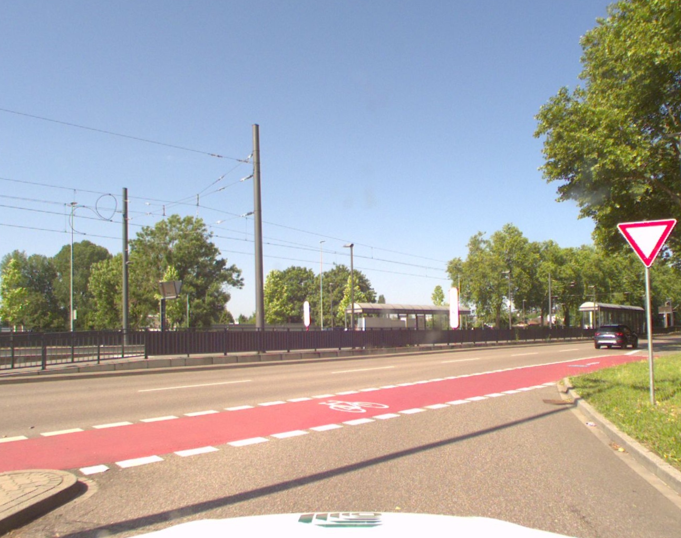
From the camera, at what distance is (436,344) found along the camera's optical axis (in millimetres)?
26769

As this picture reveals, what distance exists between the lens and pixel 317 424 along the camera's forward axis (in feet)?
25.0

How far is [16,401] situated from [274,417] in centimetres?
558

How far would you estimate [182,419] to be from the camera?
311 inches

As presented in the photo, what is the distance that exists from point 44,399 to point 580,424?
993 centimetres

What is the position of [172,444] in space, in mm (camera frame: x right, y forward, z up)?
(-2129, 6230, -2192)

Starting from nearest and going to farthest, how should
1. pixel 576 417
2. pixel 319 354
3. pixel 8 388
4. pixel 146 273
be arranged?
1. pixel 576 417
2. pixel 8 388
3. pixel 319 354
4. pixel 146 273

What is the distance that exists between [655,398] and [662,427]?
2.59 meters

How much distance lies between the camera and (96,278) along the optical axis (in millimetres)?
67496

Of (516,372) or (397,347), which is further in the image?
(397,347)

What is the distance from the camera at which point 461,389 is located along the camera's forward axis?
1165 cm

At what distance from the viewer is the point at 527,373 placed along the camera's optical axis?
16.5m

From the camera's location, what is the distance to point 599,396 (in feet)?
30.6

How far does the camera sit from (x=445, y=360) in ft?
71.3

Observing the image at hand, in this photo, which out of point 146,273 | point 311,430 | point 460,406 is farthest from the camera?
point 146,273

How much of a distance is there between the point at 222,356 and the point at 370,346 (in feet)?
24.4

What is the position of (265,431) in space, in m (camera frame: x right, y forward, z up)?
(-1.06, 7.05, -2.29)

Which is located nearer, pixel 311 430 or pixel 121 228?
pixel 311 430

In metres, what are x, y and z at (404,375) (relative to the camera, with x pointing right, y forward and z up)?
(1.88, 15.04, -3.16)

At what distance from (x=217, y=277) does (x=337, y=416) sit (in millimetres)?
59814

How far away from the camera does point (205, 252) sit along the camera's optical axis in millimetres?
69454

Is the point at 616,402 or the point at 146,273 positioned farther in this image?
the point at 146,273

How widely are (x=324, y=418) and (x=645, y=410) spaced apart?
16.0 ft
